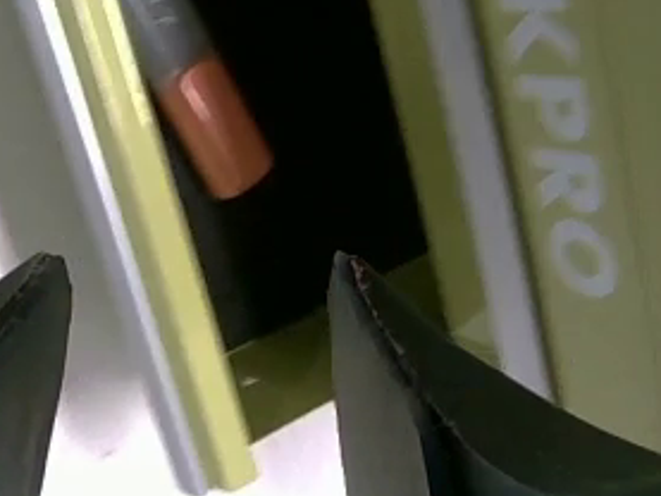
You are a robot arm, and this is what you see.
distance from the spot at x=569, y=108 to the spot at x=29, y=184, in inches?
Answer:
7.0 in
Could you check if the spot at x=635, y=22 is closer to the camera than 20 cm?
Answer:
Yes.
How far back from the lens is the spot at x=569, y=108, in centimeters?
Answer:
It's about 18.2 cm away.
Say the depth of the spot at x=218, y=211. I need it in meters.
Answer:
Roughly 0.306 m.
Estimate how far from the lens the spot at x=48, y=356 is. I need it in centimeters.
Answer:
13.5 cm or so.
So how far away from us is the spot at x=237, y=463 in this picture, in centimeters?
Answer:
Approximately 25.9 cm.
